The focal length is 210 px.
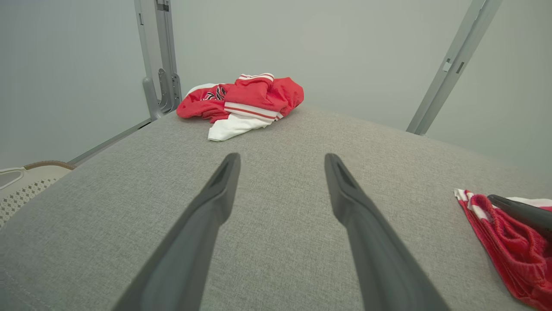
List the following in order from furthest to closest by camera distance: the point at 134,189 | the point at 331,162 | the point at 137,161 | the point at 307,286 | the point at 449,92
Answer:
the point at 449,92, the point at 137,161, the point at 134,189, the point at 307,286, the point at 331,162

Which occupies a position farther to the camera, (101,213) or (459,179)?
(459,179)

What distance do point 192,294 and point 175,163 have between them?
24.4 cm

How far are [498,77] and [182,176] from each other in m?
0.90

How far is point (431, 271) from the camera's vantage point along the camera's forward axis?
0.646ft

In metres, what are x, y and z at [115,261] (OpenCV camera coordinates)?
(-0.139, 0.098, 0.177)

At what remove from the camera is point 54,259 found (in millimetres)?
171

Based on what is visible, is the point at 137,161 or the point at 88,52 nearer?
the point at 137,161

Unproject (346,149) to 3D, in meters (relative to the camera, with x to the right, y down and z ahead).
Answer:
(0.117, 0.000, 0.343)

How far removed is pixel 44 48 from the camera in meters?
0.47

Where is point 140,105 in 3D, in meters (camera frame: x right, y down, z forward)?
(-0.509, -0.166, 0.790)

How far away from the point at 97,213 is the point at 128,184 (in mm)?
43

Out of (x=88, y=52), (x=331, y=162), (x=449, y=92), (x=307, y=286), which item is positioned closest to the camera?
(x=331, y=162)

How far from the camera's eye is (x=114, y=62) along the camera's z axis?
646 millimetres

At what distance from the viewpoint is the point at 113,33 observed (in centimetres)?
61.4

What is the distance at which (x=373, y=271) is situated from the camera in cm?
5.7

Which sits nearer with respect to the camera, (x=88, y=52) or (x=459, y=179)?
(x=459, y=179)

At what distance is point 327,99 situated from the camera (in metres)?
0.78

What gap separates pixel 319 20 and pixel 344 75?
19.3 centimetres

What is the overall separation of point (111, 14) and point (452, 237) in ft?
3.00

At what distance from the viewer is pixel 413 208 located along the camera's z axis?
25.4 cm

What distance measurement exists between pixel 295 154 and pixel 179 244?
0.842 feet

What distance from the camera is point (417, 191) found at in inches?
10.97
